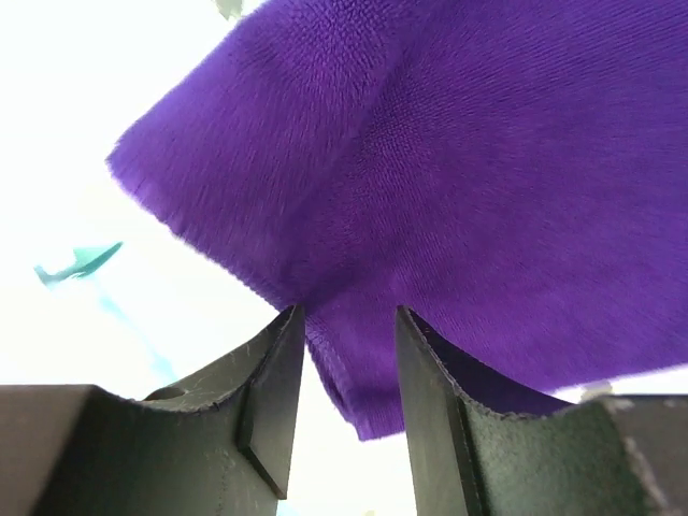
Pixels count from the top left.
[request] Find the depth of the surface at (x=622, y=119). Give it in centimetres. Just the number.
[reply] 14.5
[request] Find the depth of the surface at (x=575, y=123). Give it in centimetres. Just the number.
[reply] 14.7
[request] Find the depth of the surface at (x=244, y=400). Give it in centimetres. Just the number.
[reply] 7.2
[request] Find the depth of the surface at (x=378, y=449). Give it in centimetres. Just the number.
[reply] 26.4
